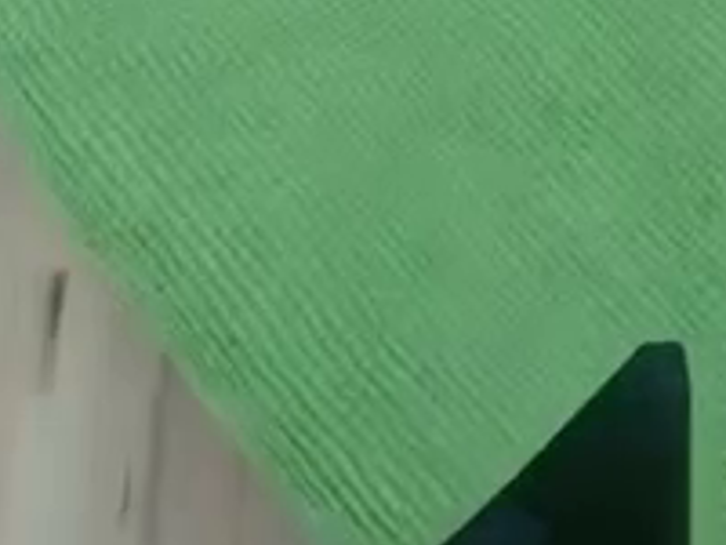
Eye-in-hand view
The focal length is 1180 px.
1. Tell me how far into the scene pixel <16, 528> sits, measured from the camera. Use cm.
About 17.4 cm
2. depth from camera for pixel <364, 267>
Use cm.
About 16.9 cm
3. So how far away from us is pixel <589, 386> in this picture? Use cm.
About 15.8 cm
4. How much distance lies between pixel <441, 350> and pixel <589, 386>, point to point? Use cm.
About 2.1 cm
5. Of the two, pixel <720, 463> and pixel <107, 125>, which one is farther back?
Pixel <107, 125>
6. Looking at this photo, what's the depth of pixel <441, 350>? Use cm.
About 16.4 cm
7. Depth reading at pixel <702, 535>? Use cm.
About 14.8 cm
